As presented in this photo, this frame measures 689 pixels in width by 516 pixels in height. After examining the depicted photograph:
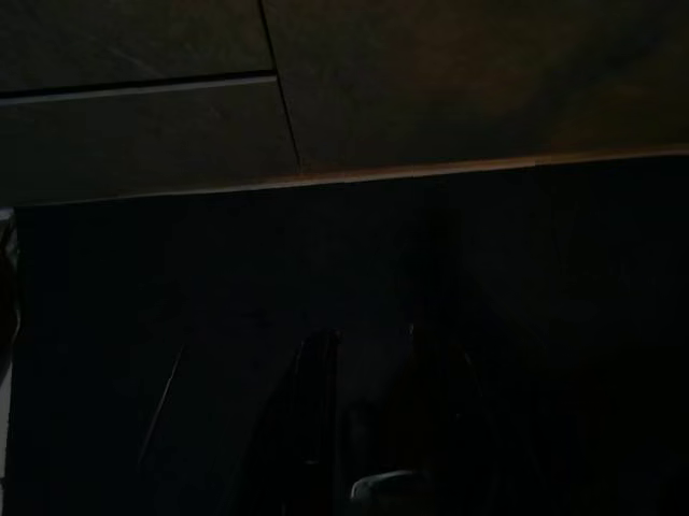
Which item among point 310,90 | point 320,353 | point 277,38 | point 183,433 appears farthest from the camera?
point 183,433

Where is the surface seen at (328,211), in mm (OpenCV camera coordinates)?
(-29, -70, 705)

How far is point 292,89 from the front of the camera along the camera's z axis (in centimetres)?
40.0

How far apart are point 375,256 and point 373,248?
1.3cm

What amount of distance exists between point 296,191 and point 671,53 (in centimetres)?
50.1

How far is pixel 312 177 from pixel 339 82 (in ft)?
0.880

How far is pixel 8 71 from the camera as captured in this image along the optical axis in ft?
1.116

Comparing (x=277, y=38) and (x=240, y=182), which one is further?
(x=240, y=182)

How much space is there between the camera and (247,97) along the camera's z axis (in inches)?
15.98

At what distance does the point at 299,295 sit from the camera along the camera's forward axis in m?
0.682

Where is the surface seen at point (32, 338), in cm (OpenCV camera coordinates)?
(-49.6, 13.4, 68.0)

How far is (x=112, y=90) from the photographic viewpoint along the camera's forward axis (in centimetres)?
37.8

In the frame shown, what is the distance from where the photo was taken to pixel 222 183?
656 millimetres

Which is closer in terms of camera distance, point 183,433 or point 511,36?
point 511,36

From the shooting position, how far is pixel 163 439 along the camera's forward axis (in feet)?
2.120

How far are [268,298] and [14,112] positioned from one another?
39.4 cm

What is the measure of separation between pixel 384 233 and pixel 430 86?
1.024ft

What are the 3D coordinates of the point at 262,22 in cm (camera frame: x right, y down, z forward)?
(-6.1, -16.8, 31.2)

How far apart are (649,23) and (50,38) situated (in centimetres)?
46.3

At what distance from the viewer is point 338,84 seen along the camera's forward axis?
399mm

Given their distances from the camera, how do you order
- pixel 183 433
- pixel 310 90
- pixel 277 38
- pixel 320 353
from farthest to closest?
pixel 183 433 > pixel 310 90 > pixel 277 38 > pixel 320 353

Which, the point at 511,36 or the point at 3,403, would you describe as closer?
the point at 511,36

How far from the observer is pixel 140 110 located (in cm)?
41.2
